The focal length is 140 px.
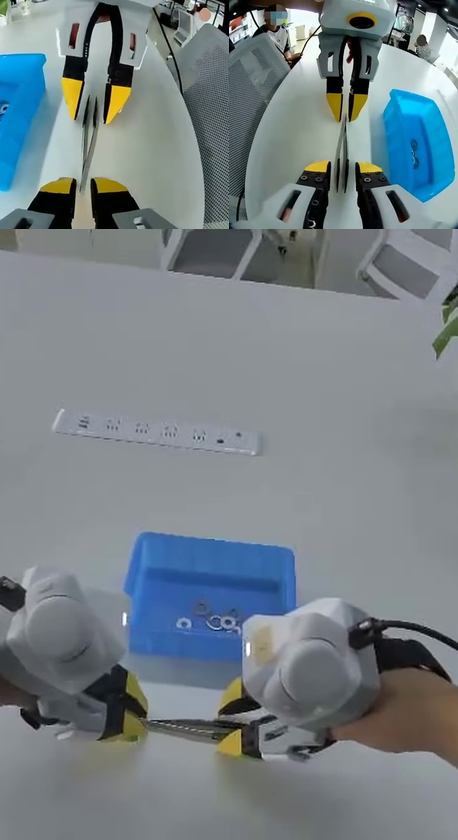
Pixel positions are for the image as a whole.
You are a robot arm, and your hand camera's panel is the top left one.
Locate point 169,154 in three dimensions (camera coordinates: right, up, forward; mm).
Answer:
(71, -48, 160)

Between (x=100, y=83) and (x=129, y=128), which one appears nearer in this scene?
(x=129, y=128)

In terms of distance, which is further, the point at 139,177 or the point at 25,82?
the point at 139,177

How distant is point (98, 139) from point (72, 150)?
3.1cm

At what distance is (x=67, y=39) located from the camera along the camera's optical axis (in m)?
0.107

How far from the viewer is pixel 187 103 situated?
261 millimetres

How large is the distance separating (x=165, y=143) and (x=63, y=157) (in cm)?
12.5

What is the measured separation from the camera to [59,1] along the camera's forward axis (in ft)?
2.462

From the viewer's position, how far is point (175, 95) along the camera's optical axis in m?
0.234

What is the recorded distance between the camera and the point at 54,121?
150mm

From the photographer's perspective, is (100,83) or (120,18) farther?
(100,83)

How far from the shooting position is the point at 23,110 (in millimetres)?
114

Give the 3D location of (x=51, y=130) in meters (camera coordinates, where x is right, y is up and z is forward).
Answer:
(-0.070, -0.018, 0.143)

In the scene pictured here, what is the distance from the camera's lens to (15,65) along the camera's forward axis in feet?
0.472

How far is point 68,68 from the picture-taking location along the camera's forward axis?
0.118 meters

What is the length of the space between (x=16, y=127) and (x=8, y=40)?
1.143ft

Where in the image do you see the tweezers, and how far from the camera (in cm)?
(87, 141), 14.5 cm

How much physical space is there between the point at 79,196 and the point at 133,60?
0.138 meters
